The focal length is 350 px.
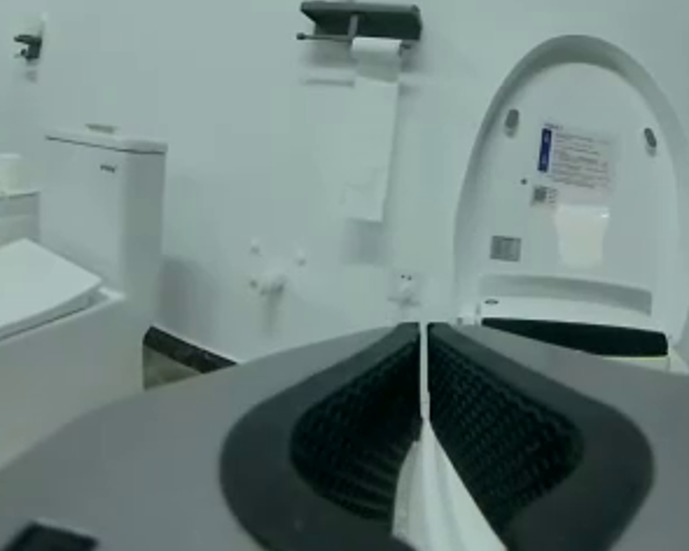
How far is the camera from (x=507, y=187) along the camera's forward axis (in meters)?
0.52

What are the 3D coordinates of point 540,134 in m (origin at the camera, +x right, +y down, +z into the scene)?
(0.331, -0.226, 0.499)

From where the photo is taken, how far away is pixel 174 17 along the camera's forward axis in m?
0.90

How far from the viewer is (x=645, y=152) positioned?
44.5 cm

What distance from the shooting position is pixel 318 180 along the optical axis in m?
0.85

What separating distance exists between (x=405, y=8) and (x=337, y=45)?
21.6 centimetres

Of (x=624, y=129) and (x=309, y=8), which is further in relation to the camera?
(x=309, y=8)

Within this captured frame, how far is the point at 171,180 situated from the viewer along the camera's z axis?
3.389ft

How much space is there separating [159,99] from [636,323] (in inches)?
52.29

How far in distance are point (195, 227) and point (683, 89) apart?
1335mm

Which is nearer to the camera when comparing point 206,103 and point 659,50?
point 659,50

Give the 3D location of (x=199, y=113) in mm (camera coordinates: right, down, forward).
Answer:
(-438, -441, 937)

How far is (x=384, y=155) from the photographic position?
728 mm

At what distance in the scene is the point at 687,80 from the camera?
0.47 m

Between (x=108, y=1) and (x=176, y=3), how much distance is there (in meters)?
0.43

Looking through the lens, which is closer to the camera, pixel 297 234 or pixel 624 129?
pixel 624 129

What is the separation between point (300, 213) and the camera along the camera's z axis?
2.935ft

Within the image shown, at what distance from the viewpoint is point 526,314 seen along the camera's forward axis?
503 millimetres

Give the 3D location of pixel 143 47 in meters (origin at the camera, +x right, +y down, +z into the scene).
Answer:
(-0.715, -0.696, 0.970)

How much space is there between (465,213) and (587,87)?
336mm

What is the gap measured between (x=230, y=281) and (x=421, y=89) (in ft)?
2.42
